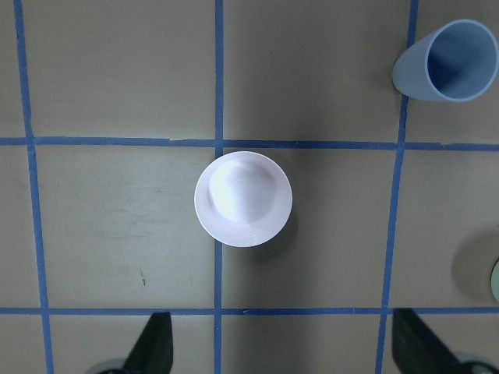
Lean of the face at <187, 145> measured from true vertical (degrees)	90
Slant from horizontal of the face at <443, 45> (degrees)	84
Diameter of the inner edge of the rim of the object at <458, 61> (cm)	7.2
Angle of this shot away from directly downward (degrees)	11
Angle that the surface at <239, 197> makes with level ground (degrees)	1
